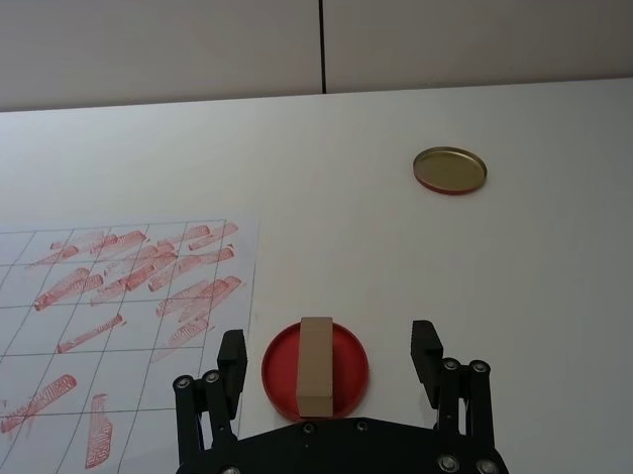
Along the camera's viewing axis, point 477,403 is one hundred thirty-eight millimetres out.
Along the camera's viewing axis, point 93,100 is four hundred fifty-four millimetres out.
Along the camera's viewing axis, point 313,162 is three hundred seventy-eight millimetres out.
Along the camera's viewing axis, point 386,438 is one hundred eight millimetres out.
